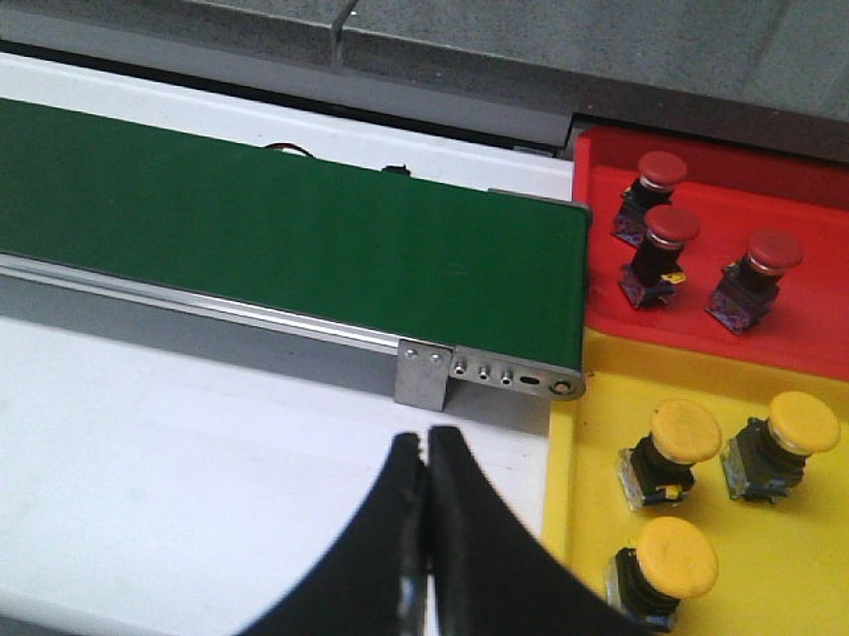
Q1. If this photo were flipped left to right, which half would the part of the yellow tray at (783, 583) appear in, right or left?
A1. left

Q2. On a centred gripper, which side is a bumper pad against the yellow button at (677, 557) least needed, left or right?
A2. left

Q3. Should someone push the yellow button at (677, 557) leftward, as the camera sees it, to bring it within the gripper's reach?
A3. yes

